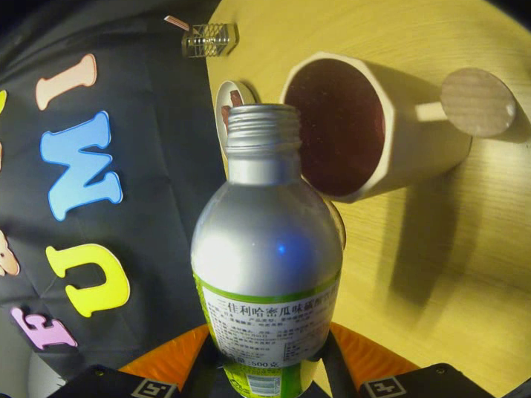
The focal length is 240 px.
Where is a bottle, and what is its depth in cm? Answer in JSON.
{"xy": [267, 250], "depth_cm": 7.7}
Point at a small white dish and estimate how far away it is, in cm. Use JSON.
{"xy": [225, 100], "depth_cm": 45.0}
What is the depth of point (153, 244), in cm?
69.2
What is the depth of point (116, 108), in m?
0.55
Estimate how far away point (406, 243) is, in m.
0.21
